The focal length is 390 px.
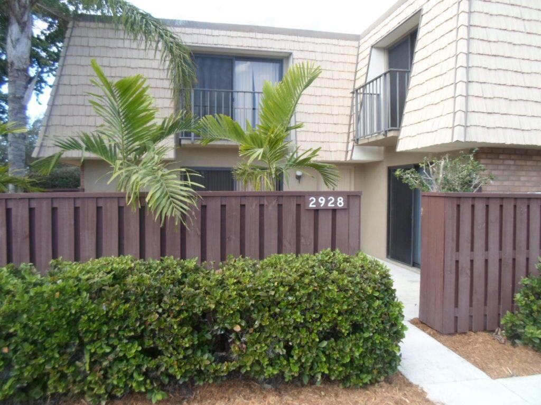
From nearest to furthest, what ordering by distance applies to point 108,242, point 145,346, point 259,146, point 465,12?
point 145,346
point 108,242
point 259,146
point 465,12

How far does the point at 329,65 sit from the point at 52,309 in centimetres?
823

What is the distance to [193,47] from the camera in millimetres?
8797

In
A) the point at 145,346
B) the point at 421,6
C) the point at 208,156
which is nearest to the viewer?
the point at 145,346

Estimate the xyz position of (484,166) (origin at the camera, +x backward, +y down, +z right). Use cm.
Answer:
(-591, -54, 322)

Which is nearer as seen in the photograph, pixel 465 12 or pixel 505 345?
pixel 505 345

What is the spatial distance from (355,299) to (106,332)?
1.99 meters

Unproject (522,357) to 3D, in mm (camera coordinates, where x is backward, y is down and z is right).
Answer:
(-4098, 1619, 2625)

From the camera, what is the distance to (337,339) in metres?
3.41

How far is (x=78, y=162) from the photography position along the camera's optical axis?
349 inches

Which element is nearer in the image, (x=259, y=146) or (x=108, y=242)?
(x=108, y=242)

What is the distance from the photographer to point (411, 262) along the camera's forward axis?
328 inches

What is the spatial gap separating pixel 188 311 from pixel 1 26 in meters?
11.8

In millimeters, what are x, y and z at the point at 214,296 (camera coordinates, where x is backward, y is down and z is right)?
(-3152, 755, -446)

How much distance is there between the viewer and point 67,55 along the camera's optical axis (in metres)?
7.98

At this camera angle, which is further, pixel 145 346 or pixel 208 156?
pixel 208 156

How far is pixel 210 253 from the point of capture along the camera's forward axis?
160 inches

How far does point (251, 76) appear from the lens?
9.42m

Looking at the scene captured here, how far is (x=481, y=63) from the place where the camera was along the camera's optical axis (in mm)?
5859

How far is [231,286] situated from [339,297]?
901mm

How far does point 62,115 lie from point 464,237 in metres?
7.45

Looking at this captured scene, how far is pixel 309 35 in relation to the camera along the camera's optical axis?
9289 mm

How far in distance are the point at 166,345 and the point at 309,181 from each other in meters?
6.72
